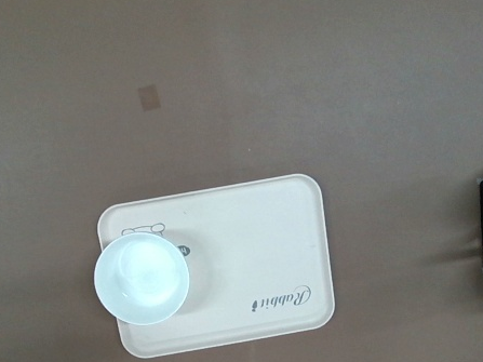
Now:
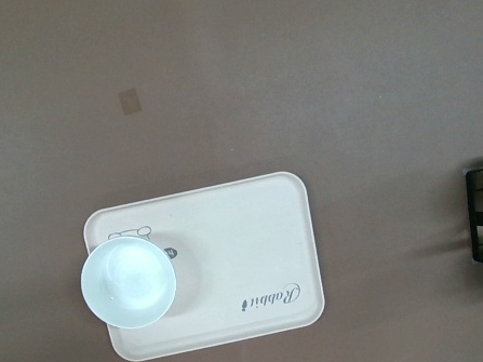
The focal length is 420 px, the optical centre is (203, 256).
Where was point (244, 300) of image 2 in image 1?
[255, 301]
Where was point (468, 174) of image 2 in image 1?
[482, 183]
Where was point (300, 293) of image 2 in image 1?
[311, 295]
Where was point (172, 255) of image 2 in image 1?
[185, 253]
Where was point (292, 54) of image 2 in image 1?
[313, 57]
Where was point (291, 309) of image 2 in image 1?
[301, 311]
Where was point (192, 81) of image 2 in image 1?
[212, 80]
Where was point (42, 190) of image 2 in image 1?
[57, 183]
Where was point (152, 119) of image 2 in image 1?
[171, 116]
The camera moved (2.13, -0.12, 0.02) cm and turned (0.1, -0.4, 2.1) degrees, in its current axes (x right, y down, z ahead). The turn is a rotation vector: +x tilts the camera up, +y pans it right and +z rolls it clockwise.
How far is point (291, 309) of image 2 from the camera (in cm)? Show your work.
Same point in image 1: (301, 311)
Lens distortion: small
Corrected for the turn = (301, 311) rotated by (-0.1, 0.4, -2.1) degrees = (306, 308)
Disparity in x = 306 − 291 = 15 px
Pixels from centre = 306 − 203 = 103 px
Depth = (focal length × move right − pixels from centre × move ahead) ÷ disparity = (420 × 2.13 − 103 × 0.02) ÷ 15 = (894.6 − 2.06) ÷ 15 = 892.54 ÷ 15 = 59.5 cm
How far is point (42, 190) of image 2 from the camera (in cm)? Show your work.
Same point in image 1: (57, 183)
Lens distortion: small
Corrected for the turn = (57, 183) rotated by (-0.1, 0.4, -2.1) degrees = (58, 189)
Disparity in x = 58 − 42 = 16 px
Pixels from centre = 58 − 203 = -145 px
Depth = (focal length × move right − pixels from centre × move ahead) ÷ disparity = (420 × 2.13 − (-145) × 0.02) ÷ 16 = (894.6 − (-2.9)) ÷ 16 = 897.5 ÷ 16 = 56.1 cm
